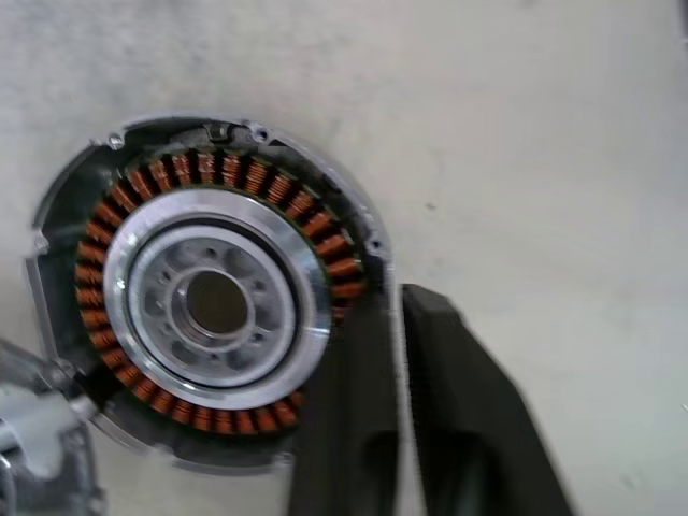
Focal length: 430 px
Need depth of pixel (39, 254) from the camera. (Unit: cm) Round it. Say it as you would aloud.
Twelve centimetres.
From this vantage point, how far off is pixel (269, 84) in cm? Round it. Say it as you would aloud.
Twelve centimetres.
how far away is pixel (37, 39) from the camera in this shot
(Unit: cm) Round it. Say it as you would aloud.
Thirteen centimetres.
Judge whether pixel (264, 134) lies more than 30 centimetres away from the camera. Reply YES or NO.
NO.
How far back from the lens is pixel (196, 210) in cm? Round it. Say it as you would aloud.
Ten centimetres.
